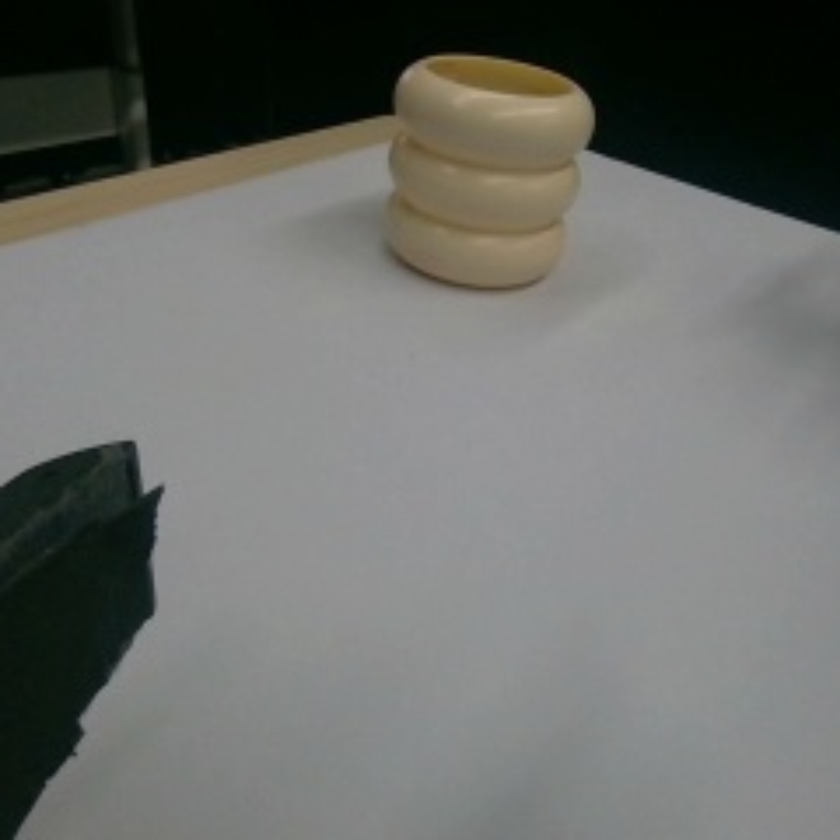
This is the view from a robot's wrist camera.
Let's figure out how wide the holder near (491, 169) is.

10 cm.

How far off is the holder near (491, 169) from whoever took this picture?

36 cm.

